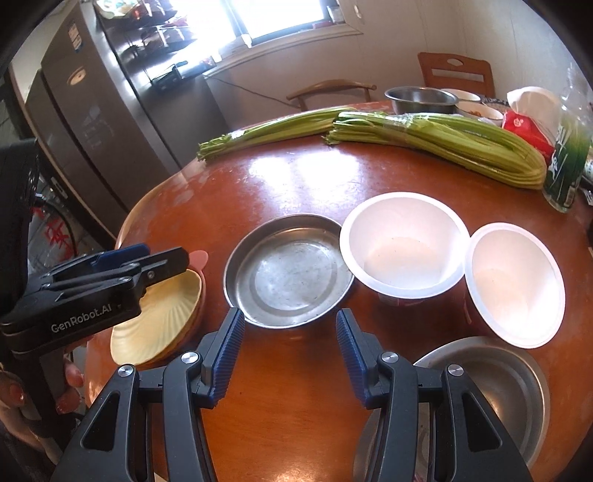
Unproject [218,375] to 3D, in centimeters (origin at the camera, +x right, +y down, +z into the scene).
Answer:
(-2.7, 4.4, 7.2)

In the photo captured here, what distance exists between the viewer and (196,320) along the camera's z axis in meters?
0.196

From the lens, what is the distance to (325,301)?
204mm

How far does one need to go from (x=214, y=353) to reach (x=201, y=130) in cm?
120.7

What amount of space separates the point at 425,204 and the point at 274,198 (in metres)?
0.220

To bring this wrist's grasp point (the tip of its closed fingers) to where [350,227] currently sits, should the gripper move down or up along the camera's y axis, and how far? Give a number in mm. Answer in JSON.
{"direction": "up", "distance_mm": 58}

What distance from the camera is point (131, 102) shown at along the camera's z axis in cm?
55.9

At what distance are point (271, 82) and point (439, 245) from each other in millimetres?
1285

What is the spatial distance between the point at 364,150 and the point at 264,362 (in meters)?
0.355

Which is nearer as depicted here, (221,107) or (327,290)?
(327,290)

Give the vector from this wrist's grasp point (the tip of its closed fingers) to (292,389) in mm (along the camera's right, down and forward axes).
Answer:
(-1, 74, 34)

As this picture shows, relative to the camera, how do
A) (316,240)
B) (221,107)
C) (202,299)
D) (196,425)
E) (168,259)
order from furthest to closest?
(221,107), (316,240), (202,299), (168,259), (196,425)

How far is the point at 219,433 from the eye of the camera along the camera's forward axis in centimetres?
14.8

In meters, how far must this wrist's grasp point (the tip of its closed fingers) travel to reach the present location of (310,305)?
0.080

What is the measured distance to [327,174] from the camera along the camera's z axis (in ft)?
1.096

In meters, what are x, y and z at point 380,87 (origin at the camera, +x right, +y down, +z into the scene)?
(0.477, -0.905, 0.937)

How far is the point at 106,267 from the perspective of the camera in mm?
143

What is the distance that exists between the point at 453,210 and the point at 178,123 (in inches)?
42.36

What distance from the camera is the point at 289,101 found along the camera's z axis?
1.096 m

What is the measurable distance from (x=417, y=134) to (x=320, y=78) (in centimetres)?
102.8

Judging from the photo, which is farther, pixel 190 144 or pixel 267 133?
pixel 190 144

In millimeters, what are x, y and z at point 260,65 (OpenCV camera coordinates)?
(-176, -1030, 926)

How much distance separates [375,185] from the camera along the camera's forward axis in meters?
0.287

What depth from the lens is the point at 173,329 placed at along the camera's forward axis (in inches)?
8.26

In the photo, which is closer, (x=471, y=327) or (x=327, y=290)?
(x=471, y=327)

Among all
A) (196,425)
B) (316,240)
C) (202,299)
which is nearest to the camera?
(196,425)

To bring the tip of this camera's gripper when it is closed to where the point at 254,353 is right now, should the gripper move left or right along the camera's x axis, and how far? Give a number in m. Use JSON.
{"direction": "left", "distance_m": 0.036}
